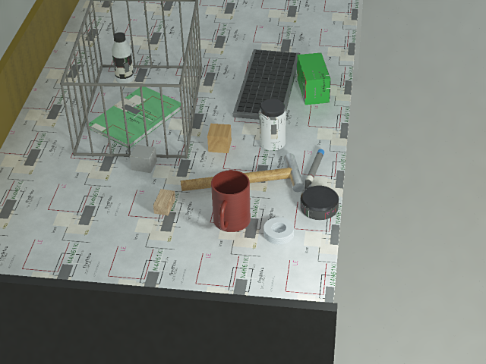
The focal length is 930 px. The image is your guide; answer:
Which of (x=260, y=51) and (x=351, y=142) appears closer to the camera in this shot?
(x=260, y=51)

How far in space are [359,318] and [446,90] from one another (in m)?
1.181

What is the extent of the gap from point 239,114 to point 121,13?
63.4 centimetres

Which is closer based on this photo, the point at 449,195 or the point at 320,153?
the point at 320,153

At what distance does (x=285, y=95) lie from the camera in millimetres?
2392

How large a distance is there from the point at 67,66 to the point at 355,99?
4.956 feet

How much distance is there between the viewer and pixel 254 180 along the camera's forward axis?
2141 millimetres

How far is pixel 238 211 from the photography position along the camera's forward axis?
1.997 meters

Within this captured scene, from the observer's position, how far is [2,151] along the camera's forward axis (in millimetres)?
2265

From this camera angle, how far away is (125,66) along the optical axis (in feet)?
8.003

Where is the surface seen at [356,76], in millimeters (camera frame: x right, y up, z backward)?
(427, 399, -3501)

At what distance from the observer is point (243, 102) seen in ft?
7.763

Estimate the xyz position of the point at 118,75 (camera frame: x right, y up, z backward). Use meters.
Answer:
(-0.331, 0.282, -2.460)

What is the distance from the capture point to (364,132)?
3.275m

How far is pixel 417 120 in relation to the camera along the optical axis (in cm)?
331.8

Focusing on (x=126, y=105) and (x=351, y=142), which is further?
(x=351, y=142)

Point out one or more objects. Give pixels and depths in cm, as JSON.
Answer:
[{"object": "can", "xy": [319, 202], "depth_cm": 204.6}, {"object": "hammer", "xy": [257, 177], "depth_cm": 213.9}]

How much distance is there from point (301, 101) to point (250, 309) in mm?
849
